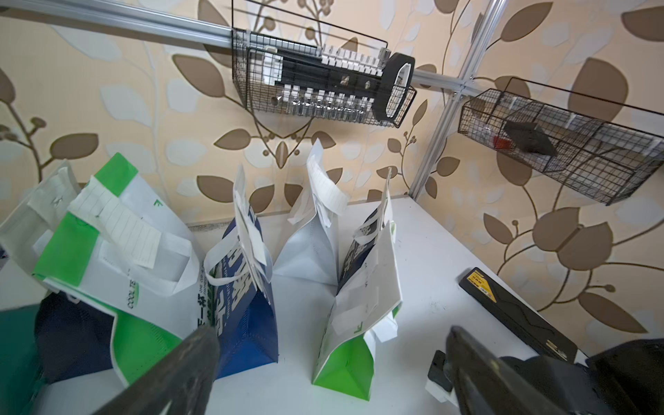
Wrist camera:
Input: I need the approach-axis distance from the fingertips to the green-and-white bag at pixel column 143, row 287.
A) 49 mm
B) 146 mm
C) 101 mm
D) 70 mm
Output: B)
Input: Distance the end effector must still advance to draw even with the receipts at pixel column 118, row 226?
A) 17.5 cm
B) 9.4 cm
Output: A)
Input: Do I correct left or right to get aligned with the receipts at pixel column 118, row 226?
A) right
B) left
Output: B)
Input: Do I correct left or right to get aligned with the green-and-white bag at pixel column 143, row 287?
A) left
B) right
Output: A)
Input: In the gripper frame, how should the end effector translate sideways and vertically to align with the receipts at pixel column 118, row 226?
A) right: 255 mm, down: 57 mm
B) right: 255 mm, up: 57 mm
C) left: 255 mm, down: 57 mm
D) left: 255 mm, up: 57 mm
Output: C)
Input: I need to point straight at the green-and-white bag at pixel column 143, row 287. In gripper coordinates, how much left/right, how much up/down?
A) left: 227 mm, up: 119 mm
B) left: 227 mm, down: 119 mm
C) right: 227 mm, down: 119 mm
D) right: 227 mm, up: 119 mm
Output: B)
